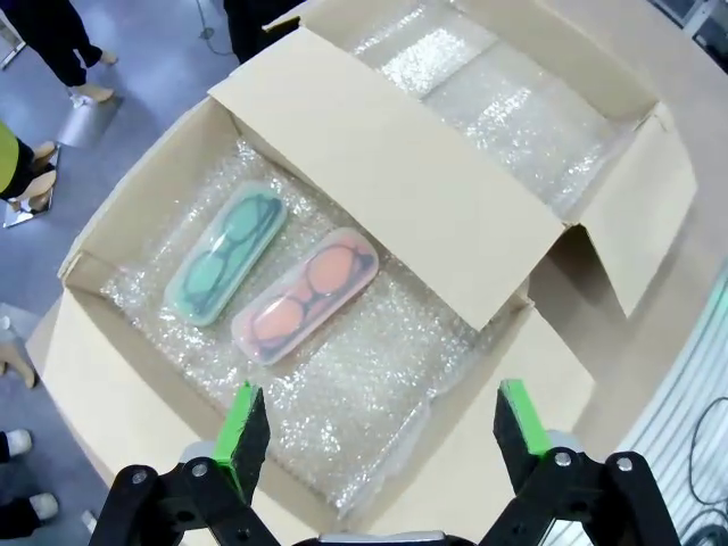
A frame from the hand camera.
In this image, the depth of the mint green eyeglass case at x=225, y=255 is roughly 16.3 inches.
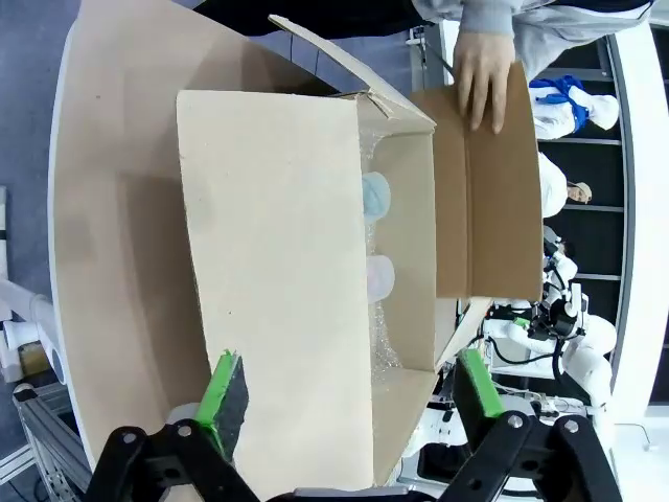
In this image, the depth of the pink case at x=379, y=276 is roughly 19.3 inches.
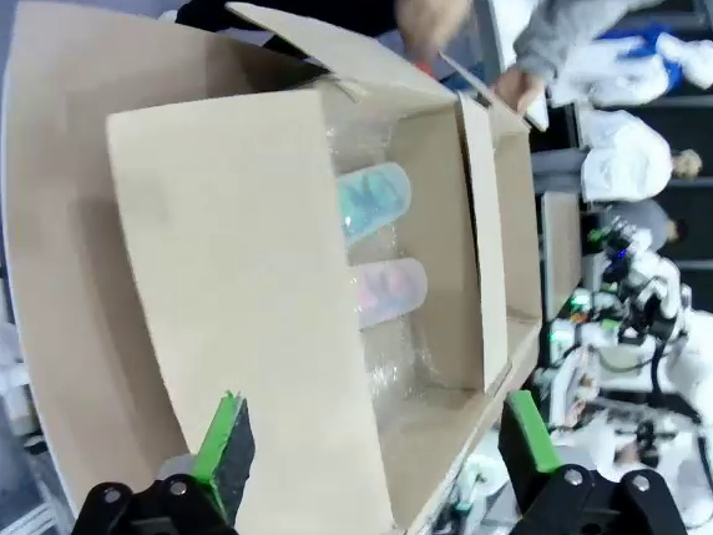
In this image, the depth of the mint case at x=374, y=198 is roughly 17.2 inches.
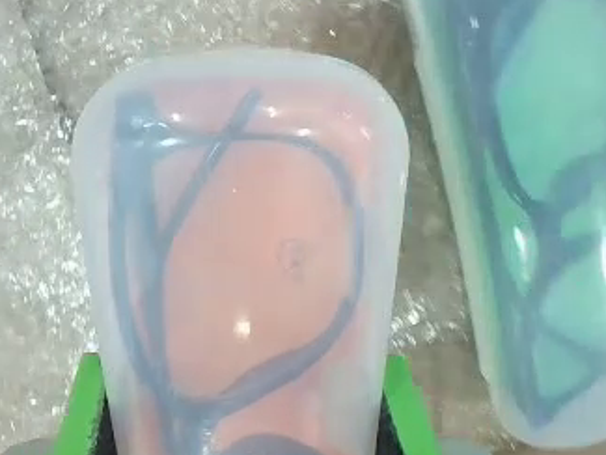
In this image, the depth of the mint green translucent eyeglass case at x=543, y=163 is roughly 6.4 inches.
